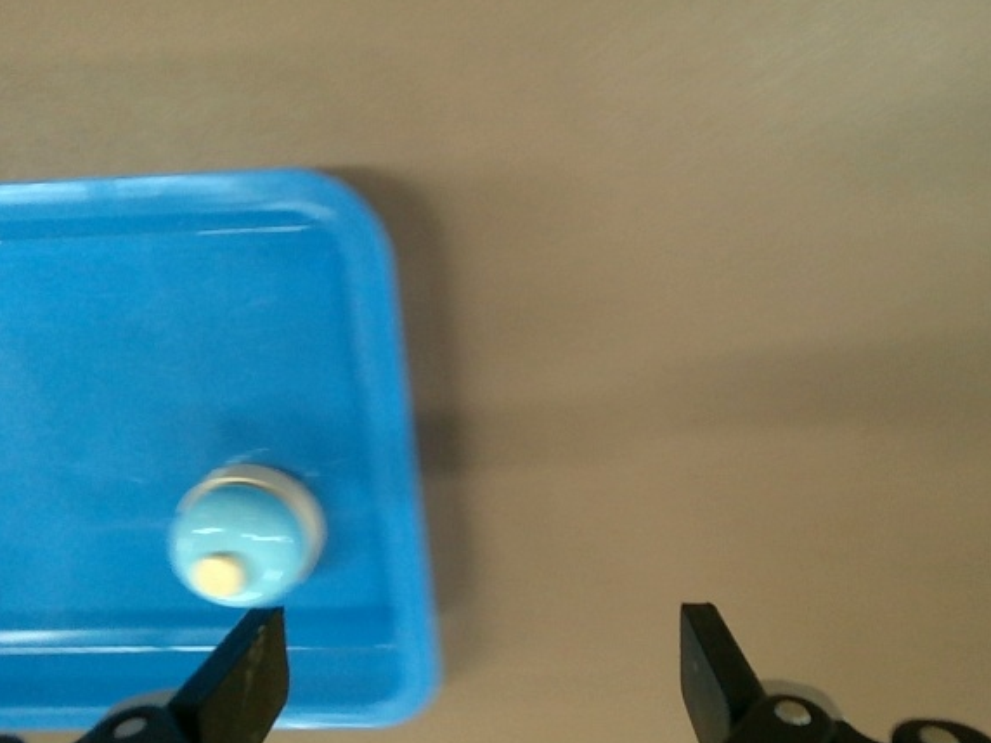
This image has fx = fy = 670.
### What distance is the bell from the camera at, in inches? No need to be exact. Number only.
11

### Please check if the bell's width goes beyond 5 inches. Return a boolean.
false

